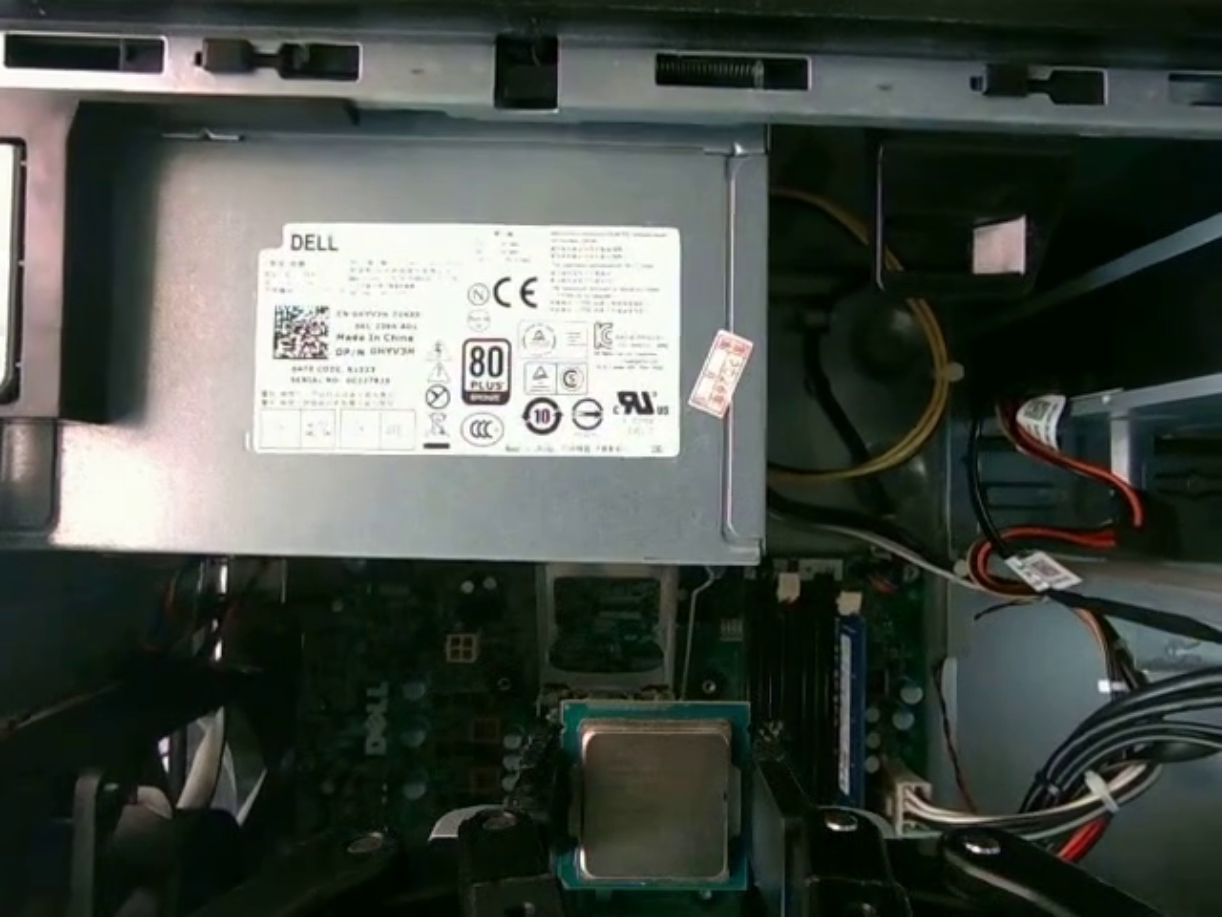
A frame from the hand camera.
Operator: Work out how long the grey power supply box at (461, 344) is.
Options: 4.7 inches | 2.3 inches
Robot: 4.7 inches
Operator: Which is the more distant of the open socket at (608, 619) and the grey power supply box at (461, 344)?
Options: the grey power supply box | the open socket
Robot: the open socket
Operator: I'm about to grab the grey power supply box at (461, 344). How wide is it?
Options: 3.1 inches | 5.0 inches
Robot: 3.1 inches
Operator: Tell me the distance between the camera and the cpu at (653, 799).
Options: 10.1 inches | 5.8 inches
Robot: 5.8 inches
